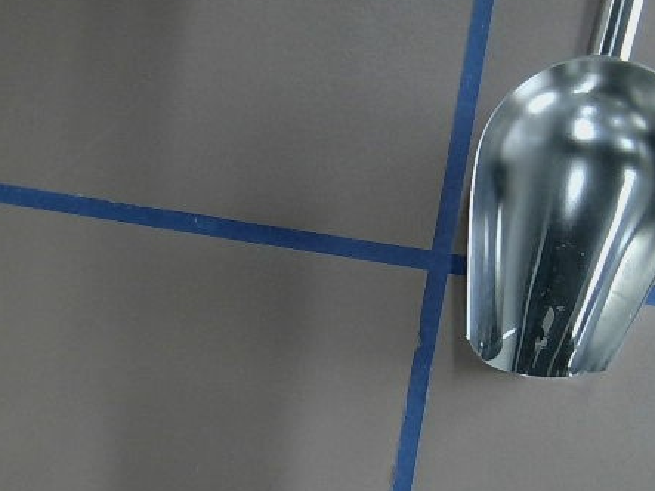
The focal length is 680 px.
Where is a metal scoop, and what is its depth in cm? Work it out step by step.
Location: (581, 216)
Opposite edges: (510, 371), (639, 18)
Span in the image = √((639 − 510)² + (371 − 18)²) = 376 px
Real span ≈ 18.7 cm
Depth = focal length × real span / span in the image = 680 × 18.7 / 376 = 33.8 cm
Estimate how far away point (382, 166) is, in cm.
34.8
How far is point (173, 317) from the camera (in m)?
0.354
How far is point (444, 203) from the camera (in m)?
0.347
